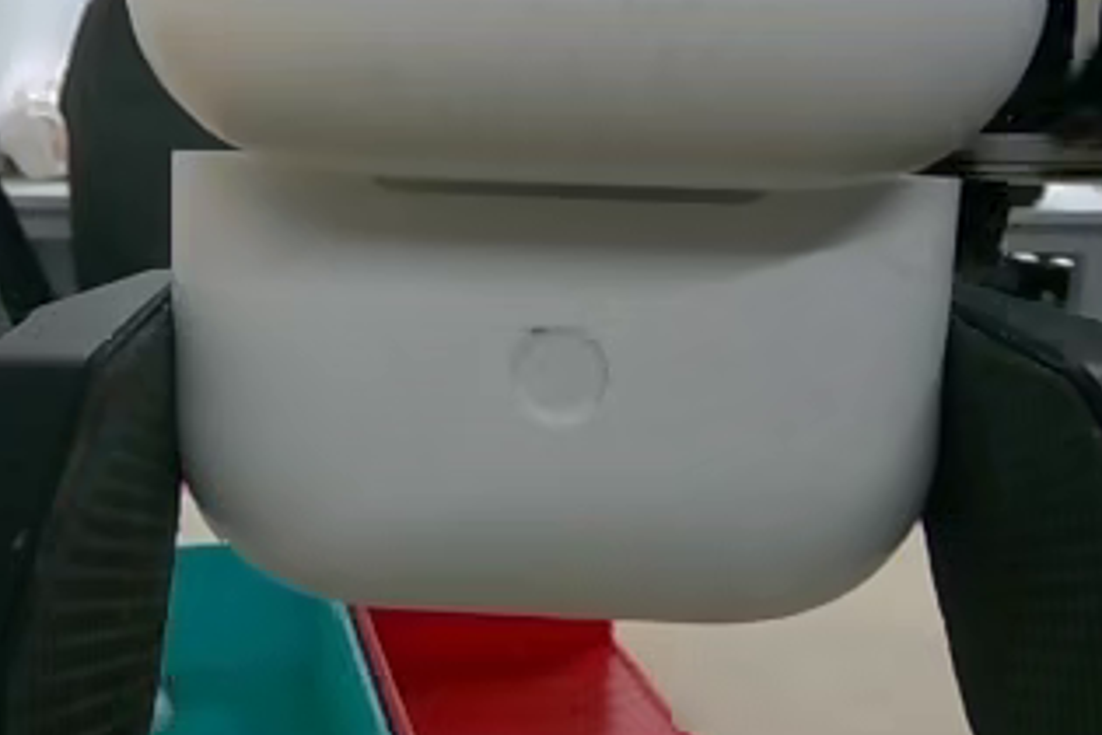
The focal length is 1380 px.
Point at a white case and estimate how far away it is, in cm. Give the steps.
Location: (568, 246)
Opposite edges: (179, 377), (934, 404)
Apparent size = sqrt((934 - 179)^2 + (404 - 377)^2) = 755 px
Physical size: about 4.9 cm
Distance from the camera = focal length * physical size / apparent size = 1380 * 4.9 / 755 = 9.0 cm
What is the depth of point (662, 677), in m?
0.39
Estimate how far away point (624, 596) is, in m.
0.09
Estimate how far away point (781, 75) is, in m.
0.07
